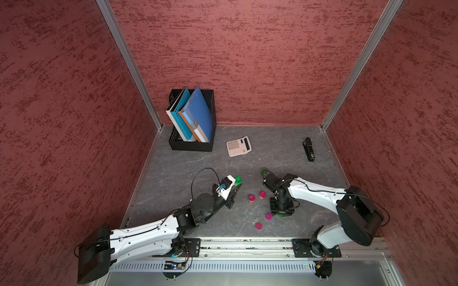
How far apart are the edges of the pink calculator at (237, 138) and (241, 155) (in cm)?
12.3
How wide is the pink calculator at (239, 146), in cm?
15.2
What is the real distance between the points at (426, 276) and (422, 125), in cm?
53.1
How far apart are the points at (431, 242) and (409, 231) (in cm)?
7.2
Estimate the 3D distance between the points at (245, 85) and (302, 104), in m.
0.406
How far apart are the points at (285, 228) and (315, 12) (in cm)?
97.1
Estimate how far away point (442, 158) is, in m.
0.560
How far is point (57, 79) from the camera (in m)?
0.547
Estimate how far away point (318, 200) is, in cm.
52.7
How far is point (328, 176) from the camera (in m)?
0.993
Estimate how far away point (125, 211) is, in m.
0.898
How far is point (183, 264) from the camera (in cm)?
72.0
